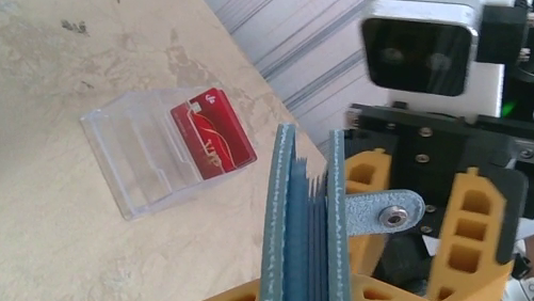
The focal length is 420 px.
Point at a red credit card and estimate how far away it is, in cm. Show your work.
Location: (215, 139)
Edges: (195, 97), (231, 171)
Span in the image = √((231 − 195)² + (171 − 97)²) = 82 px
Real span ≈ 8.8 cm
Distance from the camera = focal length × real span / span in the image = 420 × 8.8 / 82 = 45.1 cm
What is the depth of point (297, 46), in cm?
78.2
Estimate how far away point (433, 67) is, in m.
0.16
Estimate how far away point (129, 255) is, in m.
0.35
